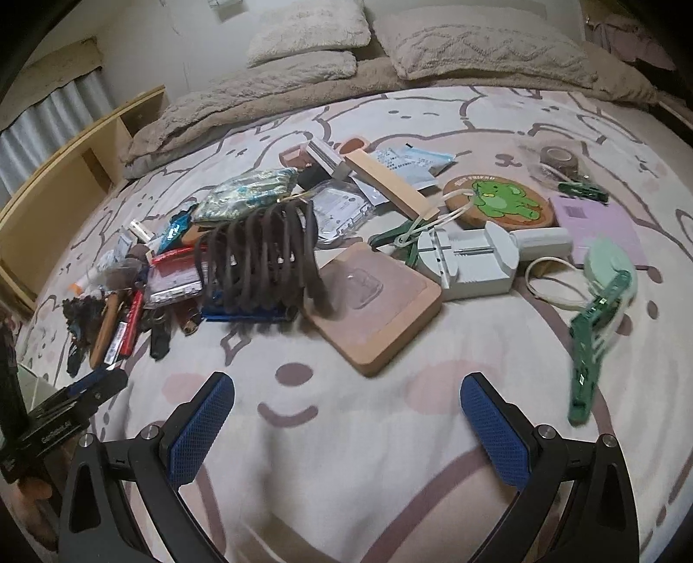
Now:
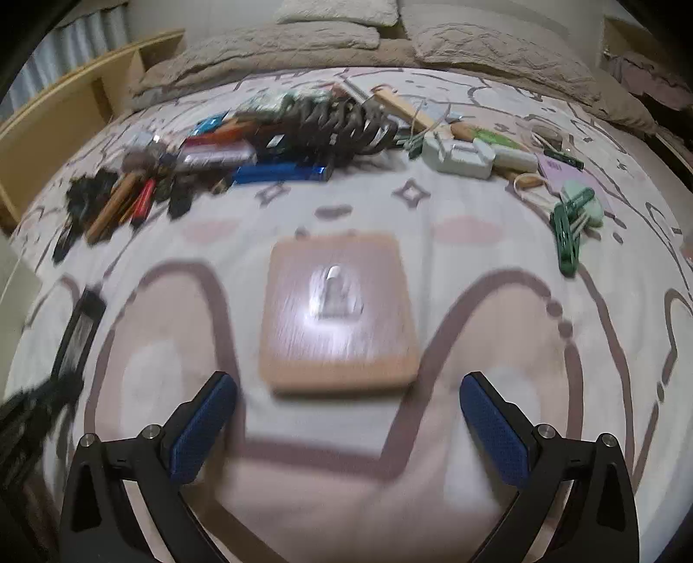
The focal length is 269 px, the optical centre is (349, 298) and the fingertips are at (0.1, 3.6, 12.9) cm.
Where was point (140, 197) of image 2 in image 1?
[127, 327]
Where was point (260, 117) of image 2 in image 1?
[215, 225]
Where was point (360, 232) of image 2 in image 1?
[322, 410]
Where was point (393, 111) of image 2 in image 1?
[369, 180]
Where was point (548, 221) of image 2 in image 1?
[565, 333]
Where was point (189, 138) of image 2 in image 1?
[156, 256]
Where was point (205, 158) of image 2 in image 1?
[169, 291]
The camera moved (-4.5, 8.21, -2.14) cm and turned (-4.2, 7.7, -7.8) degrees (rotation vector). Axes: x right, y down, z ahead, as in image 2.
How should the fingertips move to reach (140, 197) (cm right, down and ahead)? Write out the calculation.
Same point in image 1: (127, 327)
Lens distortion: too large to triangulate
Estimated depth ≈ 20.0 cm
Right of the camera ≈ -21.7 cm
Down from the camera ≈ -10.5 cm
Offset = (right, down, depth) - fingertips = (-21.7, -10.5, 20.0) - (0.1, 3.6, 12.9) = (-21.8, -14.1, 7.1) cm
Between the fingers? no
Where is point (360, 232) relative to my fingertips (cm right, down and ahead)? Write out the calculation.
Same point in image 1: (322, 410)
Lens distortion: small
Corrected for the turn = (322, 410) rotated by (4.2, -7.7, 7.8) degrees = (272, 383)
Disparity in y = 383 - 232 = 151 px
Pixels from centre = 383 - 298 = 85 px
Depth = (focal length * move down - pixels from centre * move ahead) / disparity = (269 * 8.21 - 85 * (-2.14)) / 151 = (2208.49 - (-181.9)) / 151 = 2390.39 / 151 = 15.8 cm
Right of the camera = (x - centre x) * depth / focal length = (360 - 349) * 15.8 / 269 = 0.6 cm
Down from the camera = (y - centre y) * depth / focal length = (232 - 298) * 15.8 / 269 = -3.9 cm
Offset = (right, down, depth) - fingertips = (0.6, -3.9, 15.8) - (0.1, 3.6, 12.9) = (0.5, -7.5, 2.9) cm
Between the fingers? no
